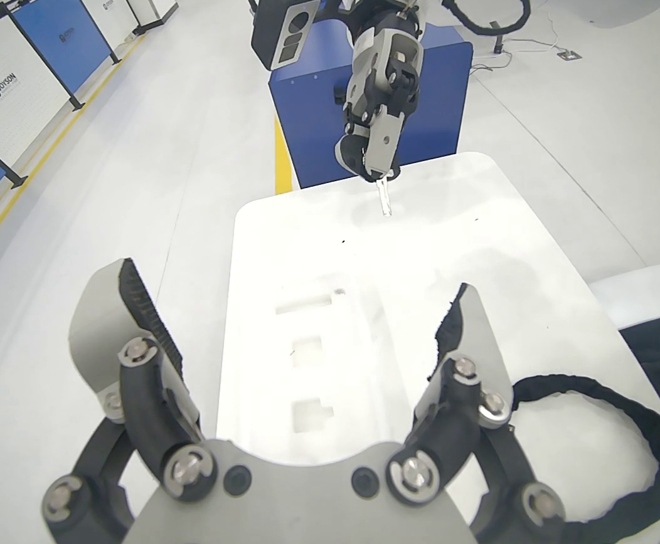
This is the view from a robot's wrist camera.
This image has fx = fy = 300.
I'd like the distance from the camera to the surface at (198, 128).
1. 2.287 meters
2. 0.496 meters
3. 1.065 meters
1.
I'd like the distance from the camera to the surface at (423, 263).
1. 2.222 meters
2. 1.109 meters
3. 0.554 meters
3.
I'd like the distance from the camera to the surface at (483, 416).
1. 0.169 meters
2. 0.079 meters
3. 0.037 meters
2.
